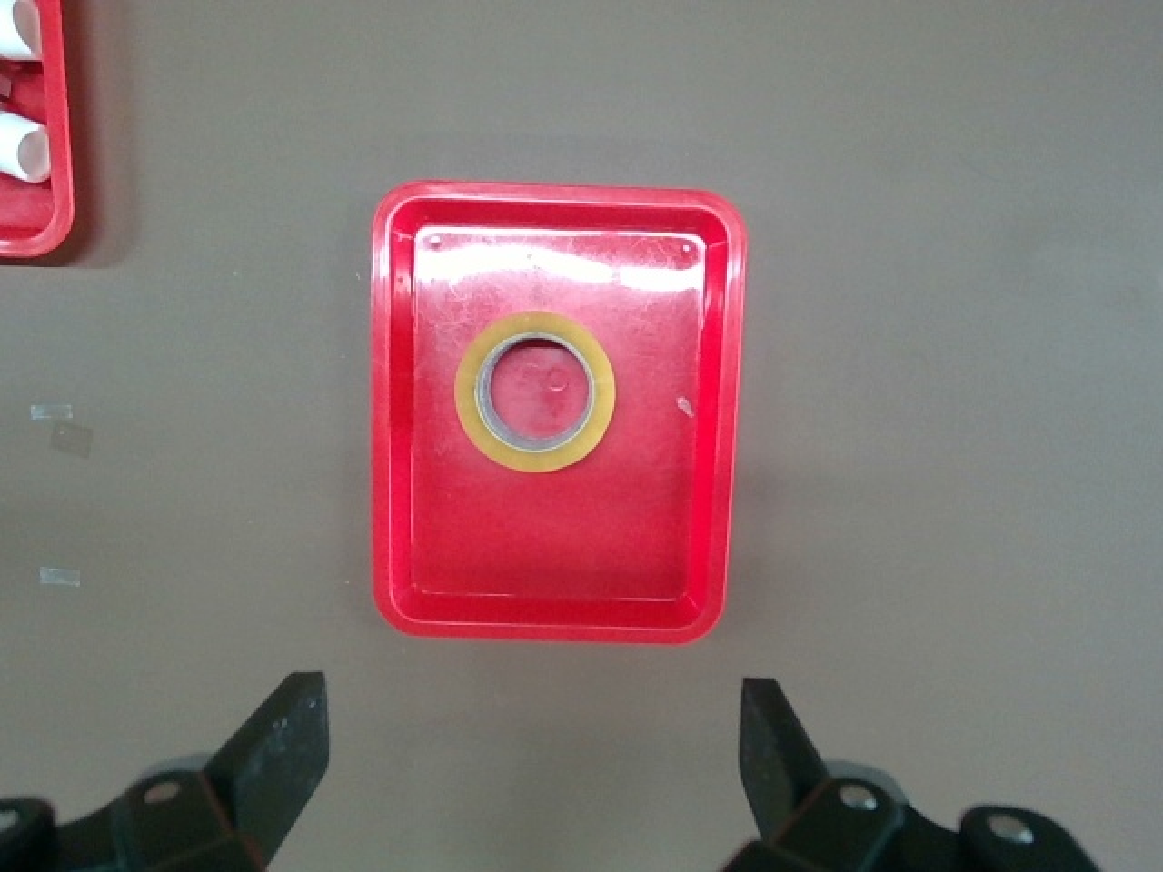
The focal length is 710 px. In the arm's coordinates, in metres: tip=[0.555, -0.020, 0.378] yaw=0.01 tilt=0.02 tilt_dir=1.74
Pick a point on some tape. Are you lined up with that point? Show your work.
Tape: pixel (522, 453)
Spot straight below the gripper: (568, 467)
Gap right in the image ≈ -0.032 m
Gap up in the image ≈ 0.017 m
Image right, in the arm's axes = (cos(yaw), sin(yaw)) = (cos(0.01), sin(0.01)) = (1.000, 0.010)
Image up, in the arm's axes = (-sin(yaw), cos(yaw)) = (-0.010, 1.000)
Move = gap right × image right + gap up × image up = -0.032 × (1.000, 0.010) + 0.017 × (-0.010, 1.000) = (-0.032, 0.017) m
Goal = tip + move = (0.555, -0.020) + (-0.032, 0.017) = (0.523, -0.003) m
Distance to move = √((-0.032)² + 0.017²) = 0.036 m
Lined up (within 0.02 m)? 0.036 ≥ 0.02, so no
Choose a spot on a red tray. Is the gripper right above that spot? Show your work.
Red tray: pixel (522, 525)
Spot straight below the gripper: (568, 467)
Gap right in the image ≈ -0.036 m
Gap up in the image ≈ -0.046 m
Image right, in the arm's axes = (cos(yaw), sin(yaw)) = (cos(0.01), sin(0.01)) = (1.000, 0.010)
Image up, in the arm's axes = (-sin(yaw), cos(yaw)) = (-0.010, 1.000)
Move = gap right × image right + gap up × image up = -0.036 × (1.000, 0.010) + (-0.046) × (-0.010, 1.000) = (-0.036, -0.046) m
Goal = tip + move = (0.555, -0.020) + (-0.036, -0.046) = (0.519, -0.066) m
Distance to move = √((-0.036)² + (-0.046)²) = 0.058 m
Lined up (within 0.02 m)? 0.058 ≥ 0.02, so no
